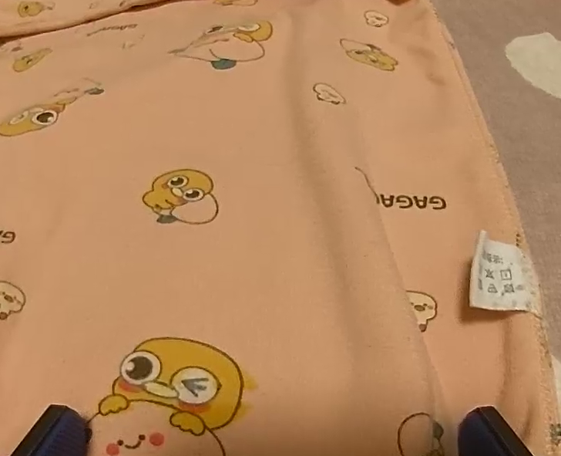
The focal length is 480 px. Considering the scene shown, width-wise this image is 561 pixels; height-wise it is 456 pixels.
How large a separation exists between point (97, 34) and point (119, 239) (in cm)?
15.8

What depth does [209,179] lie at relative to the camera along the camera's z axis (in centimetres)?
15.0

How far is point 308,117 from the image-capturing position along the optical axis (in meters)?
0.162

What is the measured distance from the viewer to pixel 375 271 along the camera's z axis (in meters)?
0.120

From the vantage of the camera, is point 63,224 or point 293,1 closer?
point 63,224

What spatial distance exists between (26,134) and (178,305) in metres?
0.103

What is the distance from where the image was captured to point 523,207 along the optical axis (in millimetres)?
139

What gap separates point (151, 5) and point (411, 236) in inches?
8.50

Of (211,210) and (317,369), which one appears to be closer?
(317,369)

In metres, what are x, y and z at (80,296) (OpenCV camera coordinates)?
(-0.056, 0.018, 0.124)

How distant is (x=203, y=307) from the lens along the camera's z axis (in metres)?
0.120

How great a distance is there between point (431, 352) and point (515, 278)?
0.030m

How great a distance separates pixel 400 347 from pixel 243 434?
0.135 feet

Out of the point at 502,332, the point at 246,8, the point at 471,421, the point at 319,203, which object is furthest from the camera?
the point at 246,8

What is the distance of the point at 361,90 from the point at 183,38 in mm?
94

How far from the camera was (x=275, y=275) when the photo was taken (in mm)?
126

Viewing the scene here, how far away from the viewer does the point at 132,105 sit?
17.2cm

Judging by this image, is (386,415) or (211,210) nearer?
(386,415)

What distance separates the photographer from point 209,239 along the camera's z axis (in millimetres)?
135

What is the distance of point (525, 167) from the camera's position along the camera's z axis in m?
0.151

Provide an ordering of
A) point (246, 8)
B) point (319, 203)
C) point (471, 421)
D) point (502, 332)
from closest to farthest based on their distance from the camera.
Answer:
point (471, 421) → point (502, 332) → point (319, 203) → point (246, 8)

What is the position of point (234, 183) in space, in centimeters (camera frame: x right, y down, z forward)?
(-1.4, -1.4, 14.9)

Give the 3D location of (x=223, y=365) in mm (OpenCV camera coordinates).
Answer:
(-14, 32, 110)
